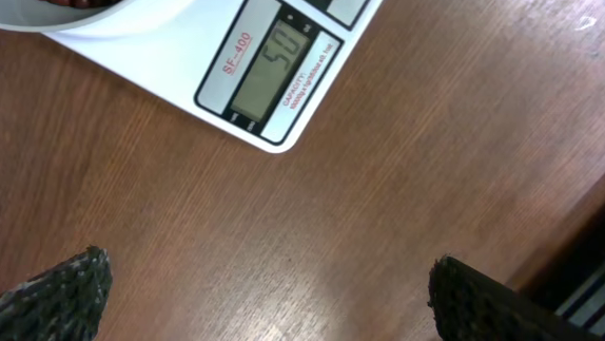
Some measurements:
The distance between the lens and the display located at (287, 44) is 17.8 centimetres.
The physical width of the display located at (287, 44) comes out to 1.8 centimetres.
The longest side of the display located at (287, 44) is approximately 5.2 centimetres.
